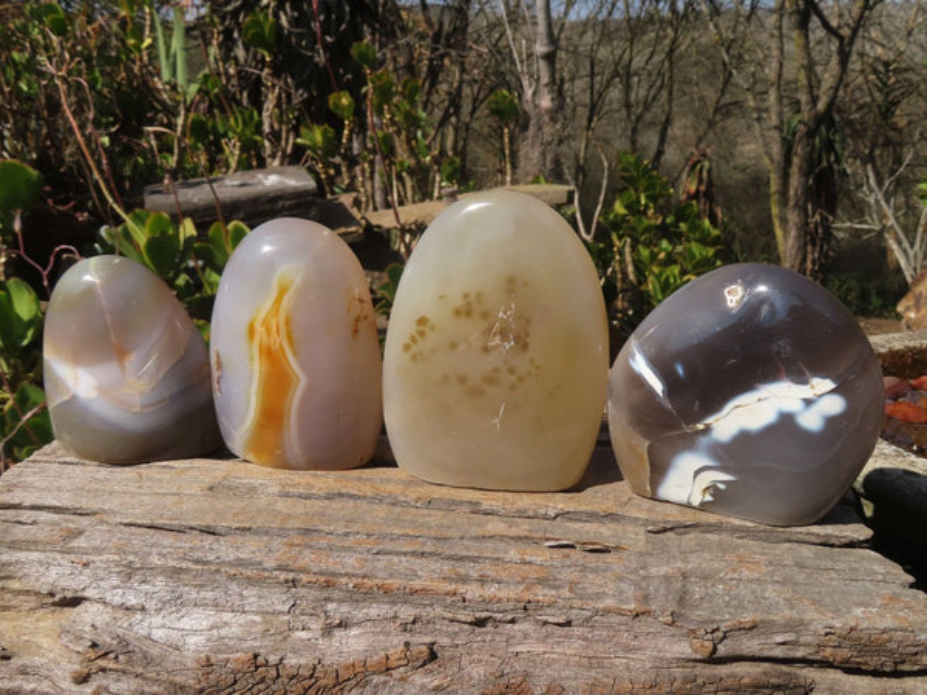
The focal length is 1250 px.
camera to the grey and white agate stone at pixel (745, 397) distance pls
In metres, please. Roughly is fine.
0.41

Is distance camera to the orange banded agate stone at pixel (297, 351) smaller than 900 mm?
yes

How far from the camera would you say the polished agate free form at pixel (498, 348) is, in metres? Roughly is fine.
0.42

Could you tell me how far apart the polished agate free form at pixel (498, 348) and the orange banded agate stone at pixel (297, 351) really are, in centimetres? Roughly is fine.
7

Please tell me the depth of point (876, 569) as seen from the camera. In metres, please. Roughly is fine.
0.40

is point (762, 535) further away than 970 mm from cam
no

